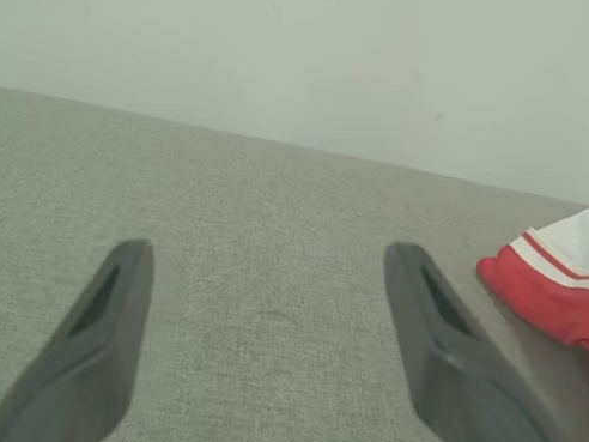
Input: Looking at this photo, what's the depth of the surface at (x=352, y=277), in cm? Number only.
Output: 31.9
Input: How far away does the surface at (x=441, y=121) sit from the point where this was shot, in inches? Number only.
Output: 26.6
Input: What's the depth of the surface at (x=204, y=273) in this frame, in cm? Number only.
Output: 29.0
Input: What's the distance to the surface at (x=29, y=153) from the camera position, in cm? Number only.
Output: 35.4
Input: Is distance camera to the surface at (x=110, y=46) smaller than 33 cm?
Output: no
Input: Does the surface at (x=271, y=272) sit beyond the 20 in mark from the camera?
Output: no
